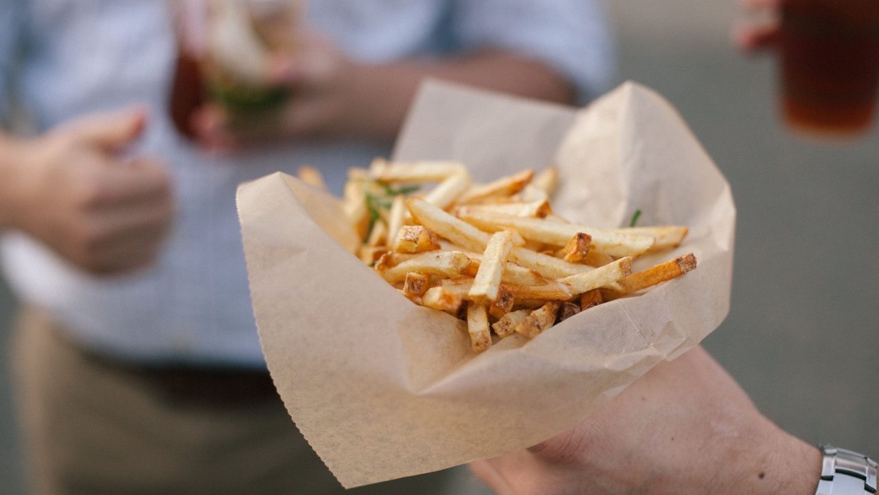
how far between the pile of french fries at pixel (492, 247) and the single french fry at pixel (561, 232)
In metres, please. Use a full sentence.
Taking depth into account, the pile of french fries at pixel (492, 247) and the single french fry at pixel (561, 232) are 0.043 metres apart.
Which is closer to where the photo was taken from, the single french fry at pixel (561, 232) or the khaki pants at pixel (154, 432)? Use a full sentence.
Out of the single french fry at pixel (561, 232) and the khaki pants at pixel (154, 432), closest to the camera is the single french fry.
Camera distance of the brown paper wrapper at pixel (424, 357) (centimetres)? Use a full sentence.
The estimated depth of the brown paper wrapper at pixel (424, 357) from the camera is 52.1 centimetres.
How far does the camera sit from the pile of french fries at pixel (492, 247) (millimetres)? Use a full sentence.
Relative to the camera, the pile of french fries at pixel (492, 247) sits at a depth of 521 millimetres.
